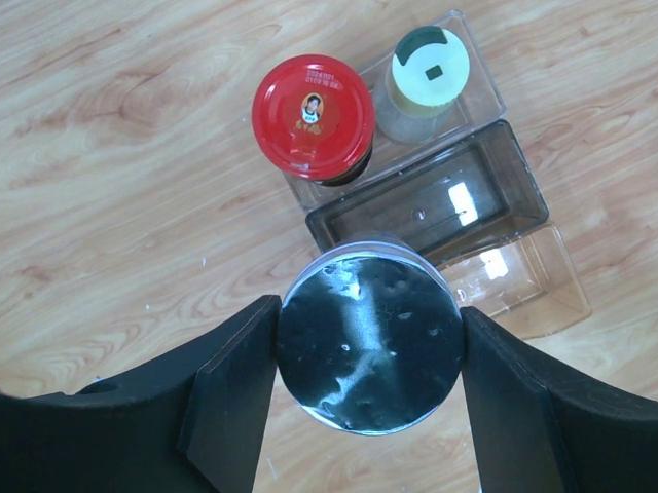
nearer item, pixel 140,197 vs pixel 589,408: pixel 589,408
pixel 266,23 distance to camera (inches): 14.5
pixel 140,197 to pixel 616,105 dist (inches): 16.3
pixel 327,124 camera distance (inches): 9.3
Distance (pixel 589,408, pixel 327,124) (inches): 8.0
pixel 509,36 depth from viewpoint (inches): 14.0
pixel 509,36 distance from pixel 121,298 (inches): 15.7
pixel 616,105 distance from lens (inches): 14.0
